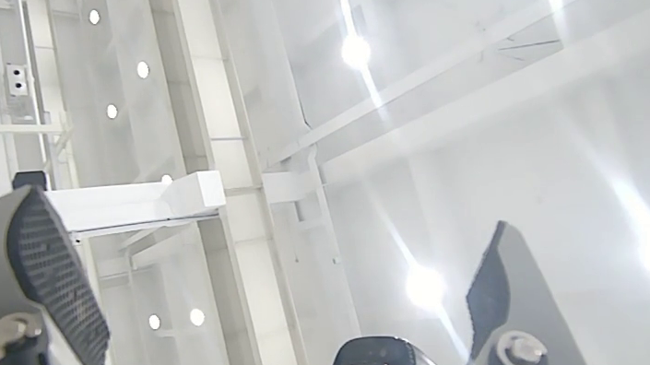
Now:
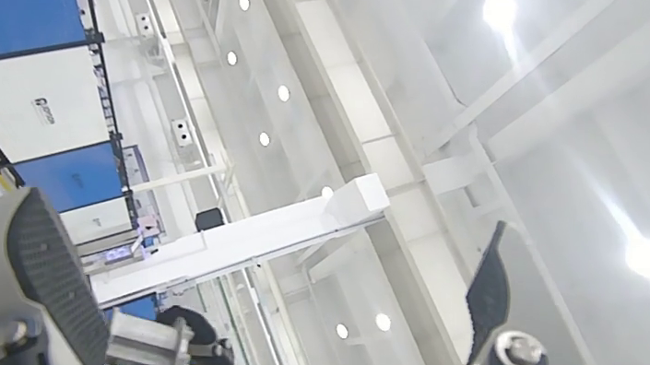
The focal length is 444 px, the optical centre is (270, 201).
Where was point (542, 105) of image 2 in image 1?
[368, 142]
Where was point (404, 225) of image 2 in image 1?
[234, 226]
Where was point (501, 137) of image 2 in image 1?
[334, 164]
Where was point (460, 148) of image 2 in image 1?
[298, 165]
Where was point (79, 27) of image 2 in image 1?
out of view
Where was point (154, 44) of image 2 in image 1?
out of view
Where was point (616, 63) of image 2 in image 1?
[429, 121]
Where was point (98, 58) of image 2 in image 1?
out of view
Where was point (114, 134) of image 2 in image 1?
out of view
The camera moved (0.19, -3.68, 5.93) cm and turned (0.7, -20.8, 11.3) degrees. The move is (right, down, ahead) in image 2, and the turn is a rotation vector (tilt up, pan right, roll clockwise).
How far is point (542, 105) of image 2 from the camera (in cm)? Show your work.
In image 1: (368, 142)
Lens distortion: small
Corrected for the turn = (368, 142) rotated by (-0.7, 20.8, -11.3) degrees = (543, 100)
Disparity in y = 100 - 105 = -5 px, too small to triangulate
Depth ≈ 391.0 cm
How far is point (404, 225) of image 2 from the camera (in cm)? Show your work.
In image 1: (234, 226)
Lens distortion: small
Corrected for the turn = (234, 226) rotated by (-0.7, 20.8, -11.3) degrees = (404, 223)
Disparity in y = 223 - 225 = -2 px, too small to triangulate
Depth ≈ 513.4 cm
